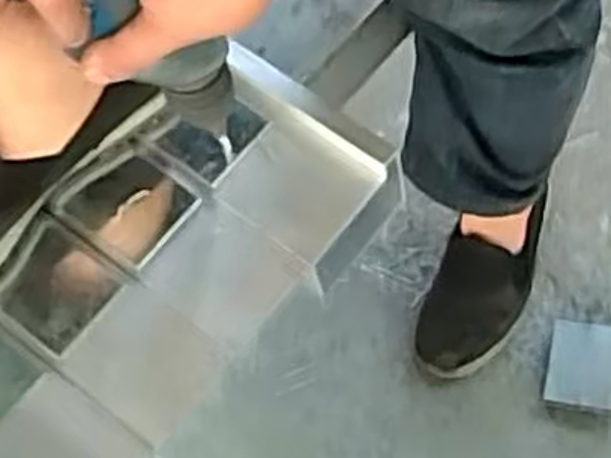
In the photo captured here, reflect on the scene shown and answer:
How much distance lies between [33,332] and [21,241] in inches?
2.46

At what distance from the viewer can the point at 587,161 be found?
1.23m

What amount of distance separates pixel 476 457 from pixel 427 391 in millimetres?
89

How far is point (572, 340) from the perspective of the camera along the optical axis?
3.736 feet

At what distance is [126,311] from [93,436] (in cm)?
8.8

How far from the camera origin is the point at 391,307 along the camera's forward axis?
1196mm

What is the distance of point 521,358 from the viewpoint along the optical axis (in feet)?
3.76

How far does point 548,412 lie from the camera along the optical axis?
1.11 meters

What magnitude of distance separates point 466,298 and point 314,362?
186mm

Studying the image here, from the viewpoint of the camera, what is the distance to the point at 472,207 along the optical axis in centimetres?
109.7

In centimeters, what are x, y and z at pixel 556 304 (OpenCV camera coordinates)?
(28.3, 8.5, 116.6)

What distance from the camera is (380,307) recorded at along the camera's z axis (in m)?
1.20

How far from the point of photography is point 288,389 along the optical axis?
117.4 centimetres

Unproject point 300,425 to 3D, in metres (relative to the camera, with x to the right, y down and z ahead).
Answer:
(-0.003, 0.214, 1.157)

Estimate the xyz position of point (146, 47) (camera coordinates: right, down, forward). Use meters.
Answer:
(-0.074, -0.085, 0.495)

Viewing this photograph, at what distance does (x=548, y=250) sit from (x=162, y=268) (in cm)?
64.2

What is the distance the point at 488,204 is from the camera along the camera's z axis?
42.86 inches
